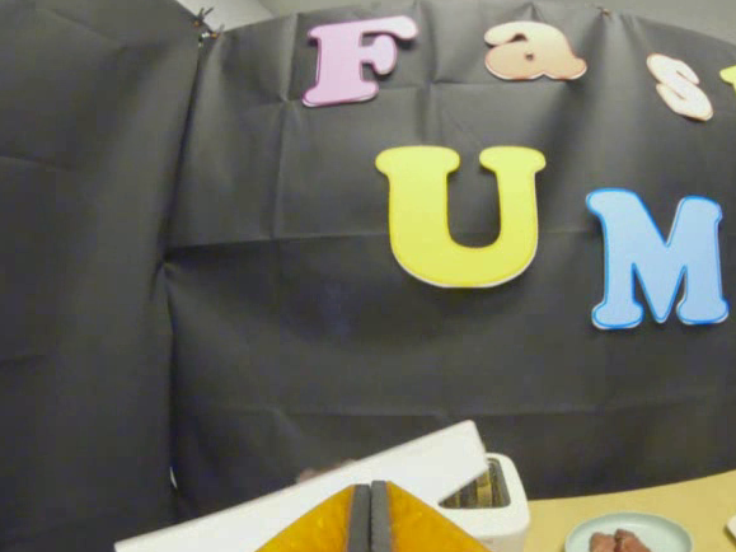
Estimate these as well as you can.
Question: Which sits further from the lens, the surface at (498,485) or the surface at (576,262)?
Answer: the surface at (576,262)

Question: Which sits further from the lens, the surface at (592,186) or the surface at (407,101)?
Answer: the surface at (407,101)

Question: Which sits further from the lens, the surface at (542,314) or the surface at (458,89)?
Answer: the surface at (458,89)

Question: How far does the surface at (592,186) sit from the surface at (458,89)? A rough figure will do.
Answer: approximately 0.42 metres

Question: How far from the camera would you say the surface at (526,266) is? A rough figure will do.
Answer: approximately 0.79 metres

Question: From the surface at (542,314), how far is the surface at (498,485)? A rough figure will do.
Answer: approximately 0.42 metres

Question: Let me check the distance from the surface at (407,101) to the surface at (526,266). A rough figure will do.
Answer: approximately 0.54 metres

